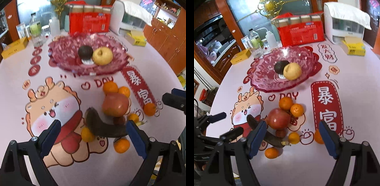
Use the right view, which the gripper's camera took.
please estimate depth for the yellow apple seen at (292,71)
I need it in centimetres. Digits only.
30
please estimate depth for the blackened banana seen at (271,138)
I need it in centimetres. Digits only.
22
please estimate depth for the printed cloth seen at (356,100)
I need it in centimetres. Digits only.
24
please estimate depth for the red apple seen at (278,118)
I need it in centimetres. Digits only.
22
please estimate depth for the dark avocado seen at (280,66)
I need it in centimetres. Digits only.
35
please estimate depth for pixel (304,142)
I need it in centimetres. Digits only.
22
